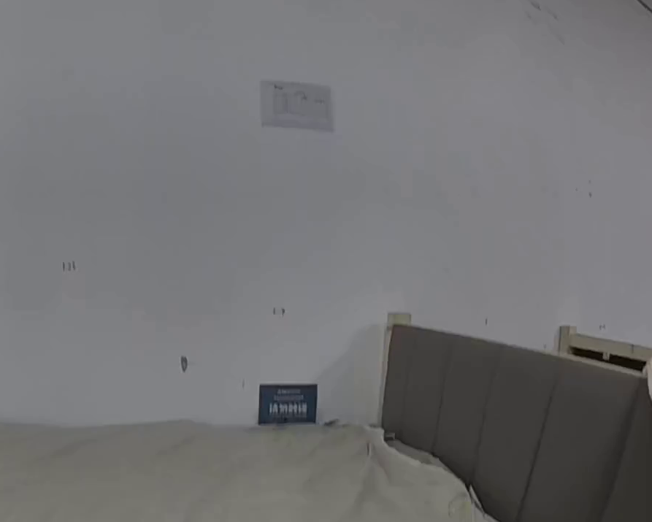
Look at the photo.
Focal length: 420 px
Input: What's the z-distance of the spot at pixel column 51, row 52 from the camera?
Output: Approx. 41.0 inches.
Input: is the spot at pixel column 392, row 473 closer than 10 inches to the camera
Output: No.
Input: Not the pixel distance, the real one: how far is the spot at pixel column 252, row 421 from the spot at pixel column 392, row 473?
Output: Approx. 20.0 inches.
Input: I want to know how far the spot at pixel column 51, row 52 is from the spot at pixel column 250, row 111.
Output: Approx. 26.1 inches.
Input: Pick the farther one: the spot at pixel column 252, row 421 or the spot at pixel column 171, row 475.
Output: The spot at pixel column 252, row 421.
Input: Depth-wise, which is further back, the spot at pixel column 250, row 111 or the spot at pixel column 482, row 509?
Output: The spot at pixel column 250, row 111.
